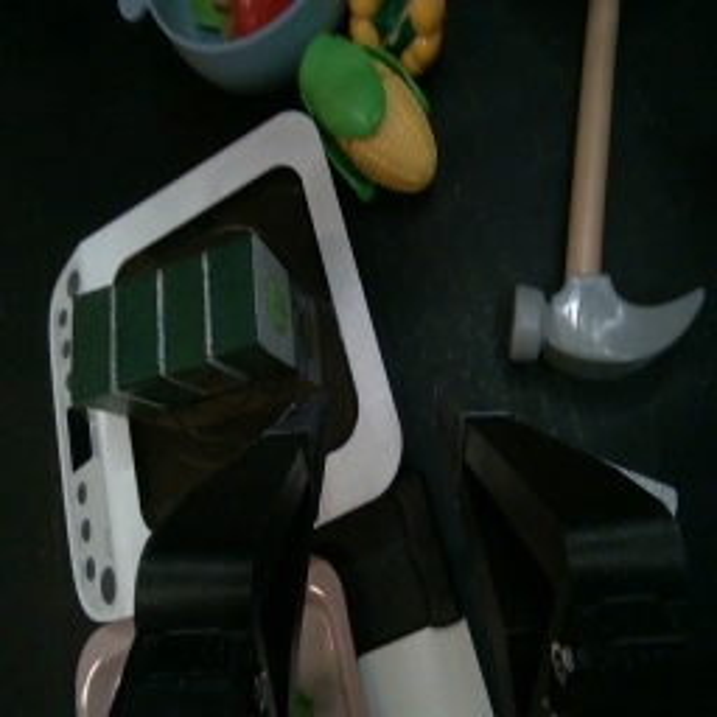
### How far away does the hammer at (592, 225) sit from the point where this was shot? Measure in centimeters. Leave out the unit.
20.3

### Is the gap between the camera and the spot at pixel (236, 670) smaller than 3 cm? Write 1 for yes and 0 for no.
0

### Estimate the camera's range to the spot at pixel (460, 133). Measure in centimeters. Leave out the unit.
24.4

